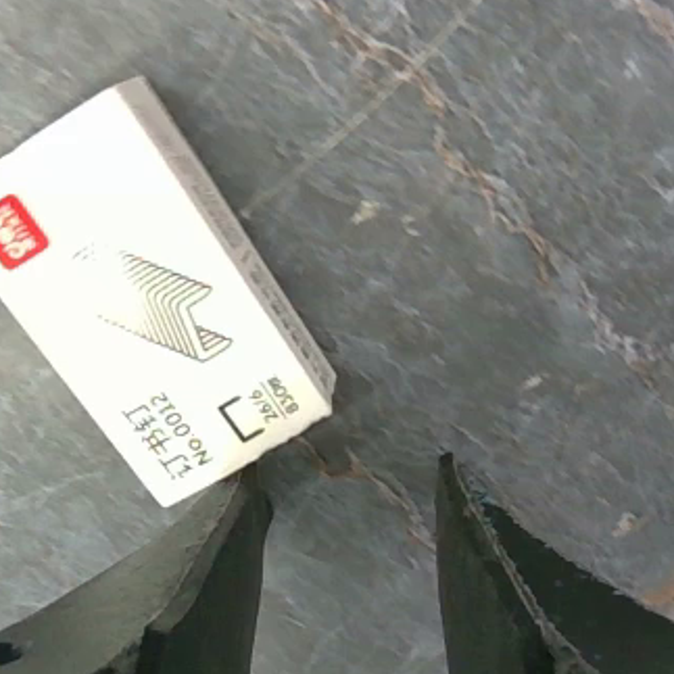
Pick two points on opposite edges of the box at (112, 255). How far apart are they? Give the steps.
True size ≈ 5.4 cm
Opposite edges: (33, 136), (251, 462)
Size in the image = √((251 − 33)² + (462 − 136)²) = 392 px
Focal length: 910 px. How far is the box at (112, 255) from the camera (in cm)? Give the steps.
Distance from the camera = focal length × true size / size in the image = 910 × 5.4 / 392 = 12.5 cm
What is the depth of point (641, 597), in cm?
16.5
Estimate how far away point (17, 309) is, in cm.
12.2
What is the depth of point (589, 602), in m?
0.088
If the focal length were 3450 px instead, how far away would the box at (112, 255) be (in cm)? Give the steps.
Distance from the camera = focal length × true size / size in the image = 3450 × 5.4 / 392 = 47.5 cm
